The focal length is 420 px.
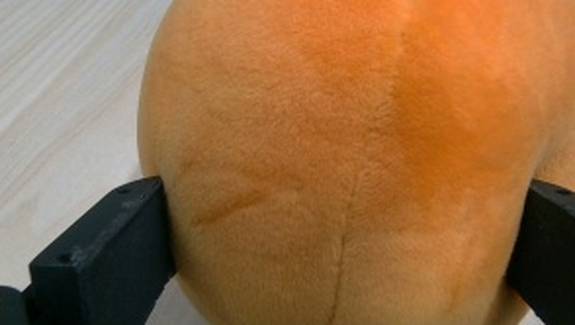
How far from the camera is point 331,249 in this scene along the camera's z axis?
68 millimetres

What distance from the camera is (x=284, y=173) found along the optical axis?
0.07m

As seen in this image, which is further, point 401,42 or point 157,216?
point 157,216

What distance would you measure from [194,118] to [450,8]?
0.04 metres

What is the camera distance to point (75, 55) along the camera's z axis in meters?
0.20

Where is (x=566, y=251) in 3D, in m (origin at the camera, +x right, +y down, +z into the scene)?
(0.047, 0.015, 0.070)

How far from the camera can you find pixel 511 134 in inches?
2.61

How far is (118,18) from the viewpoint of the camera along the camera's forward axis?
0.22m

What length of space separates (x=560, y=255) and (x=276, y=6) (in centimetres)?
6.4

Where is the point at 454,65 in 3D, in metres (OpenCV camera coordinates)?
(0.025, -0.014, 0.062)

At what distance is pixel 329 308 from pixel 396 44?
4.4 centimetres

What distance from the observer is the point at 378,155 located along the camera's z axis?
63 millimetres

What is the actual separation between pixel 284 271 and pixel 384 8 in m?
0.04

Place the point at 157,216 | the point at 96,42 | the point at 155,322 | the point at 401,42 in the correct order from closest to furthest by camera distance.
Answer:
the point at 401,42, the point at 157,216, the point at 155,322, the point at 96,42

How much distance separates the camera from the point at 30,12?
0.22 metres

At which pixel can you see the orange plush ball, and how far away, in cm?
(372,153), 6.3 cm

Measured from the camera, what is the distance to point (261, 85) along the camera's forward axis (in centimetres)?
6.8

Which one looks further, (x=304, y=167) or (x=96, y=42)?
(x=96, y=42)
